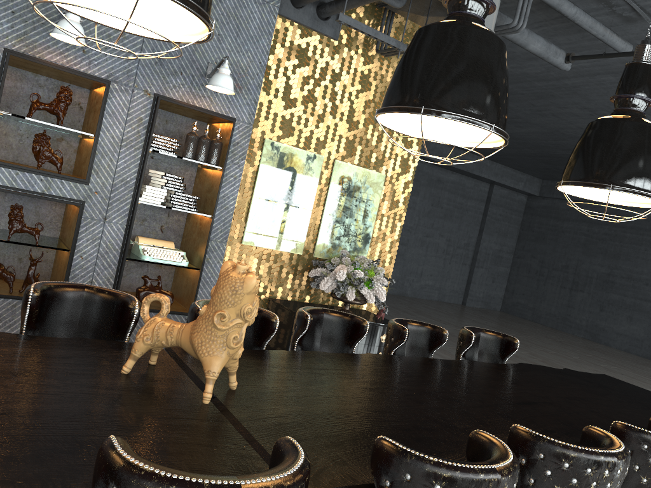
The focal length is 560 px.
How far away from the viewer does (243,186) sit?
5547 mm

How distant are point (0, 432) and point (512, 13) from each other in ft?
20.8

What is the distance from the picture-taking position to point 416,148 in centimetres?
666

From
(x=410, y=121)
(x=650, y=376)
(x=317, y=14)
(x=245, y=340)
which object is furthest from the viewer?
(x=650, y=376)

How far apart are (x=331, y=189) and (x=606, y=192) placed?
2988mm

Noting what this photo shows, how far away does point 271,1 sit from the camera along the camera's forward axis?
202 inches

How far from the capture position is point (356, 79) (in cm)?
607

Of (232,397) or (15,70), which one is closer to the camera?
(232,397)

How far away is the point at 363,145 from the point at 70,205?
10.1 ft

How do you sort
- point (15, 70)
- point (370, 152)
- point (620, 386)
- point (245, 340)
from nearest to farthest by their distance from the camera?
1. point (245, 340)
2. point (620, 386)
3. point (15, 70)
4. point (370, 152)

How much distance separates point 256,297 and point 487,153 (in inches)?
552

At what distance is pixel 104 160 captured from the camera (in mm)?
4570

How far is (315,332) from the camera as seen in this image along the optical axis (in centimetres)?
354

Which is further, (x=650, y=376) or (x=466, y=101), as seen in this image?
(x=650, y=376)

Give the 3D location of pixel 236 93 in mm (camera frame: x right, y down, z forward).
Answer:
(-805, -1310, 5082)

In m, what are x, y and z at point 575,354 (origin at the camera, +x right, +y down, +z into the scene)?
(5.35, 2.50, 12.09)

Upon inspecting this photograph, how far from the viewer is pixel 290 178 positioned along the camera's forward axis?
227 inches

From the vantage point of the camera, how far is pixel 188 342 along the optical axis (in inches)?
83.1

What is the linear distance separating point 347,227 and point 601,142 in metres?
3.33

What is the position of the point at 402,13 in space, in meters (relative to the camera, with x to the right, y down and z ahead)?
(0.78, -2.30, 5.76)

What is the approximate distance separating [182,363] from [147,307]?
35 cm

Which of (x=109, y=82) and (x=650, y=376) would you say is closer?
(x=109, y=82)

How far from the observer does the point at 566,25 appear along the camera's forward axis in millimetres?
6233
